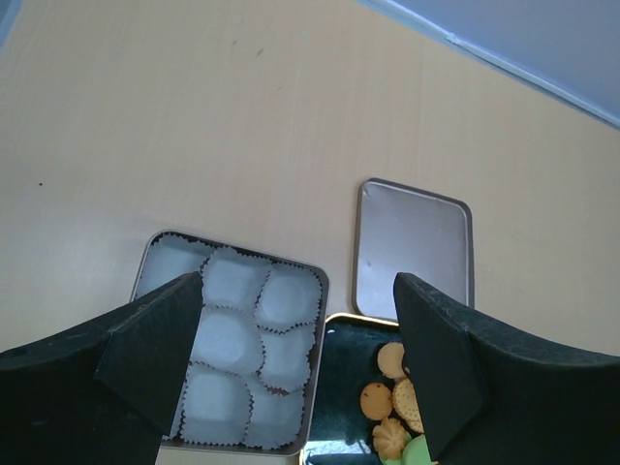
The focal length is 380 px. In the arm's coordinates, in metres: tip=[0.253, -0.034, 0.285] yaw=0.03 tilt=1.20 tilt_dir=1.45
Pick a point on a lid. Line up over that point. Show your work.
Lid: at (414, 232)
Going straight down, the gripper lands at: (214, 321)
Gap right in the image ≈ 0.260 m
Gap up in the image ≈ 0.124 m
Image right, in the arm's axes = (cos(yaw), sin(yaw)) = (cos(0.03), sin(0.03)) = (1.000, 0.030)
Image up, in the arm's axes = (-sin(yaw), cos(yaw)) = (-0.030, 1.000)
Move = gap right × image right + gap up × image up = 0.260 × (1.000, 0.030) + 0.124 × (-0.030, 1.000) = (0.256, 0.132) m
New position = tip + move = (0.253, -0.034) + (0.256, 0.132) = (0.509, 0.098) m
Length of the move = √(0.256² + 0.132²) = 0.288 m
Already lined up (within 0.02 m)? 0.288 ≥ 0.02, so no
